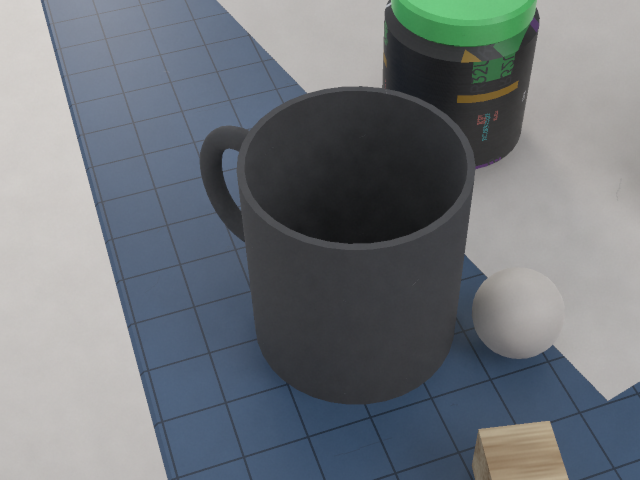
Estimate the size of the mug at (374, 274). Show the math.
Physical size: about 13.3 cm
Edge pixels: (312, 92), (413, 388)
Size in the image = sqrt((413 - 312)^2 + (388 - 92)^2) = 313 px
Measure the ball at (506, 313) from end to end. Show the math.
Physical size: about 3.8 cm
Edge pixels: (472, 313), (564, 313)
Size in the image = 564 - 472 = 92 px
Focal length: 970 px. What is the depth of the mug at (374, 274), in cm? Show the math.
Depth = focal length * physical size / size in the image = 970 * 13.3 / 313 = 41.2 cm
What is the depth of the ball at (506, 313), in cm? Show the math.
Depth = focal length * physical size / size in the image = 970 * 3.8 / 92 = 40.1 cm
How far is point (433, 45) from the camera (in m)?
0.456
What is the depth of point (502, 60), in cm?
45.6
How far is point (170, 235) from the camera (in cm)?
48.7
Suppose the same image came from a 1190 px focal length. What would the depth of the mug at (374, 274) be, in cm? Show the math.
Depth = focal length * physical size / size in the image = 1190 * 13.3 / 313 = 50.6 cm
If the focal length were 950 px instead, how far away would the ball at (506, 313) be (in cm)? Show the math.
Depth = focal length * physical size / size in the image = 950 * 3.8 / 92 = 39.2 cm
